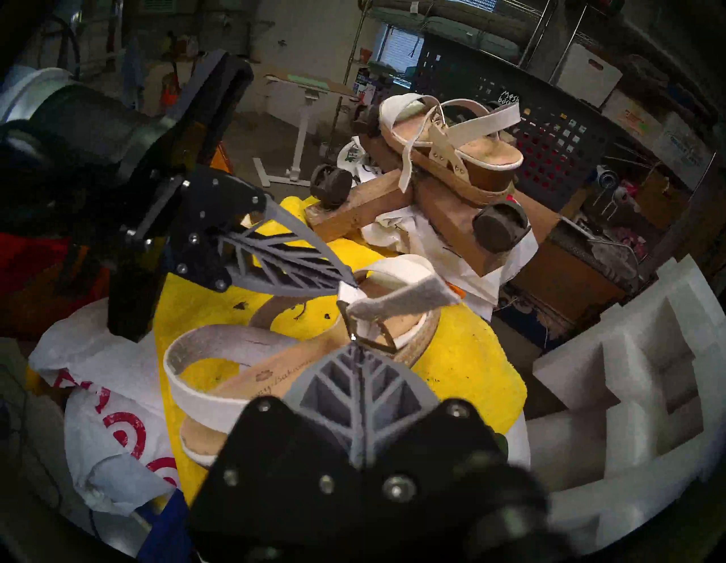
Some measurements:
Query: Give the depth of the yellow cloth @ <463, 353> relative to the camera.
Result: The camera is 28.8 centimetres from the yellow cloth @ <463, 353>.
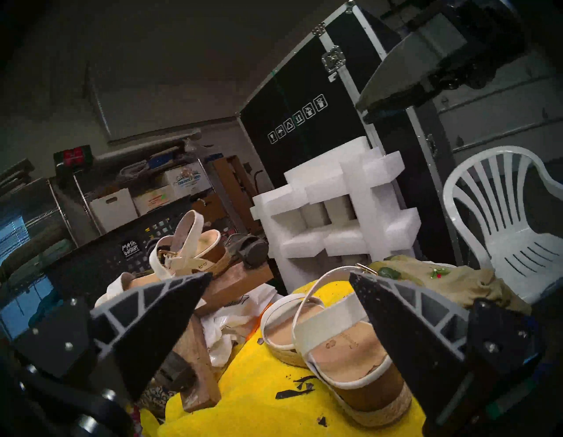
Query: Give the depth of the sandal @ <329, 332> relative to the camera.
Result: The camera is 13.3 centimetres from the sandal @ <329, 332>.
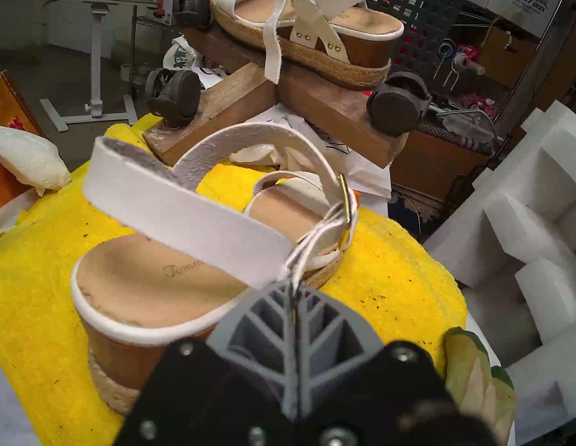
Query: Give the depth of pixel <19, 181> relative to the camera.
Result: The camera is 26.9 centimetres from pixel <19, 181>.
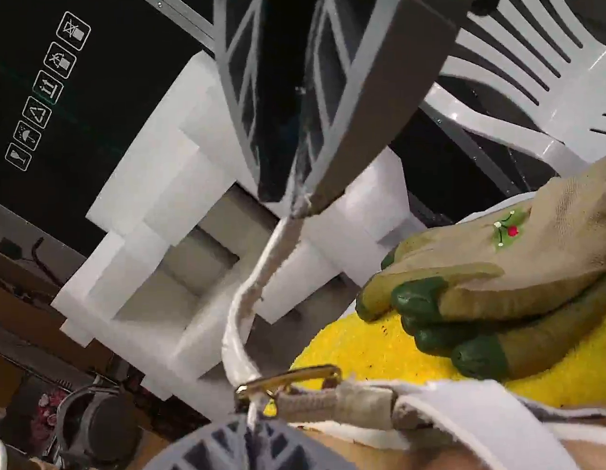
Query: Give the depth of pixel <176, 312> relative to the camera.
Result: The camera is 118.3 centimetres from pixel <176, 312>.
